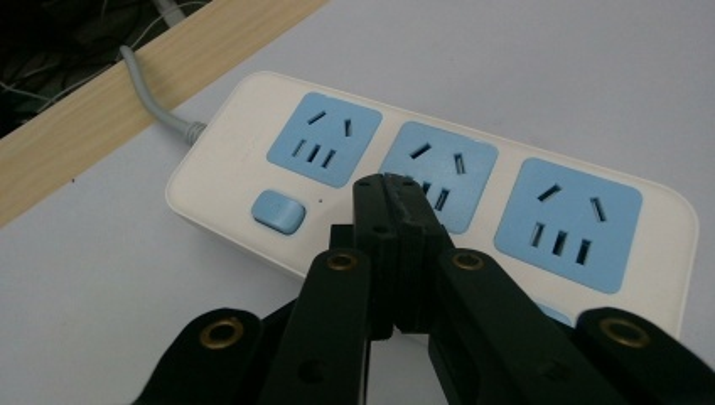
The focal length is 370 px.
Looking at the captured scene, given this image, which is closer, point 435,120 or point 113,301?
point 435,120

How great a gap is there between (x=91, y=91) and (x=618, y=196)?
0.985 feet

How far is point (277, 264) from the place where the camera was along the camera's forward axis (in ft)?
0.390

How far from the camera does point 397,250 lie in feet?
0.264

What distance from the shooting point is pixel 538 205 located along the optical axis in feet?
0.364

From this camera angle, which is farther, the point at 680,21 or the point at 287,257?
the point at 680,21

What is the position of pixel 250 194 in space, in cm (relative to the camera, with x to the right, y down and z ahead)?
(-3.8, -0.3, 13.0)

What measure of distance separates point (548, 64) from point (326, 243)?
13.6 cm

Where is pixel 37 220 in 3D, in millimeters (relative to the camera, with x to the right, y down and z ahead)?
(-158, 9, 179)

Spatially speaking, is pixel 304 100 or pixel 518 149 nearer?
pixel 518 149

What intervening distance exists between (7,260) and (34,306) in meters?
0.033

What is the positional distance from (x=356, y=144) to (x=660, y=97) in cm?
13.2

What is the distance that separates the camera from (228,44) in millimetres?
244

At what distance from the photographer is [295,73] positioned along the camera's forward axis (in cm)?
19.3

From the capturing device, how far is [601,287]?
3.88 inches

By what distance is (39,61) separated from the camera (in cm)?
123.1

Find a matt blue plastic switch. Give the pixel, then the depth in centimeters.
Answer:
[277, 210], 12.3 centimeters

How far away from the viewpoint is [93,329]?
5.89 inches
